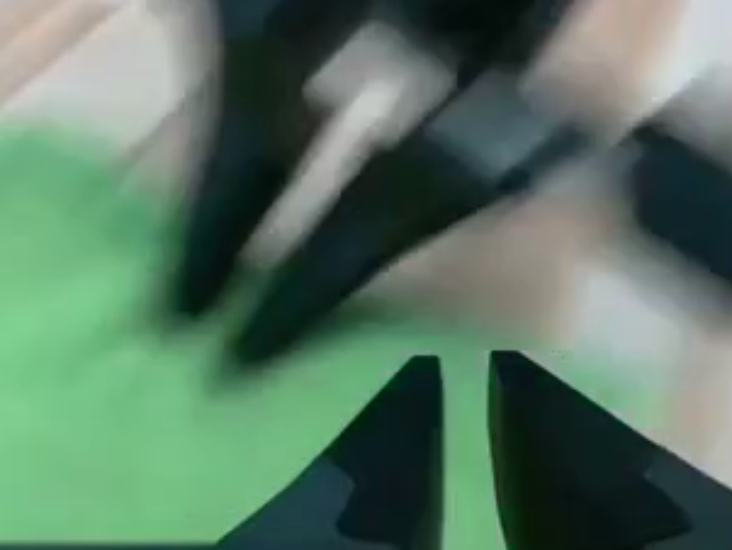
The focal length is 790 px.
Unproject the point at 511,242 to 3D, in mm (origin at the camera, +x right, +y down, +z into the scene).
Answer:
(44, -10, 234)

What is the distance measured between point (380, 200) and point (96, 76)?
0.452 feet

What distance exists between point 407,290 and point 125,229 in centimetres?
8.0

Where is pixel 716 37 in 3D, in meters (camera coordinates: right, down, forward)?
(0.143, -0.097, 0.313)

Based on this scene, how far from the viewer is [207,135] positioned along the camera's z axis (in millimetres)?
177

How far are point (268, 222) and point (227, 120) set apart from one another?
0.025 metres

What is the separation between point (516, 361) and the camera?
0.340ft

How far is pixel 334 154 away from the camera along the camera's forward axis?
0.795 ft

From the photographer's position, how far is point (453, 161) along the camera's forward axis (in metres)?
0.149

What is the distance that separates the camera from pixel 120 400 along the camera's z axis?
18.9 centimetres

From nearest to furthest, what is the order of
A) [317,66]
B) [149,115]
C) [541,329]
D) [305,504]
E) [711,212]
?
[305,504]
[711,212]
[317,66]
[541,329]
[149,115]

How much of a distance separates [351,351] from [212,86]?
0.076m

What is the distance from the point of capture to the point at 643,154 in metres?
0.156

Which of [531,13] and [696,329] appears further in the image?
[696,329]

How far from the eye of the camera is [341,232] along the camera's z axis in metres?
0.164

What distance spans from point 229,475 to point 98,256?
7.2 centimetres

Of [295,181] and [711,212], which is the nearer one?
[711,212]

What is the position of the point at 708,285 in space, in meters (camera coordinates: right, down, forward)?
(0.061, 0.002, 0.139)

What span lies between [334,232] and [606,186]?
57 mm

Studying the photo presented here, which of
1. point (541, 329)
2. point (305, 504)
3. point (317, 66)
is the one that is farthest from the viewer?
point (541, 329)

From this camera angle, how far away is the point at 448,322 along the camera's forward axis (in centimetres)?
21.4

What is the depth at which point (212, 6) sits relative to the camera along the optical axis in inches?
6.39

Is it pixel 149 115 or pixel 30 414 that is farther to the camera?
pixel 149 115
